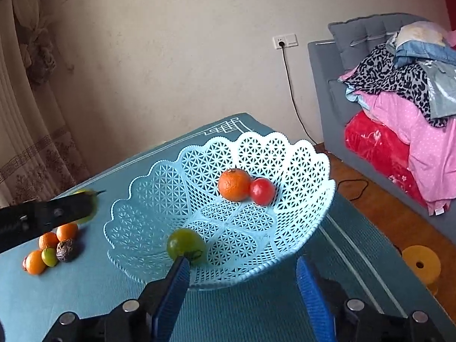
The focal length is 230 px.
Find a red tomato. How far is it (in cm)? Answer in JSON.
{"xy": [261, 189], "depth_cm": 23.7}
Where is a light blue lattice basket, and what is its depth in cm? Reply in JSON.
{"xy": [246, 237], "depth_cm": 21.8}
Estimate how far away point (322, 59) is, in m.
1.31
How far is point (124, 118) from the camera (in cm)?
126.3
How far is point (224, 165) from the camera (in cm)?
29.3
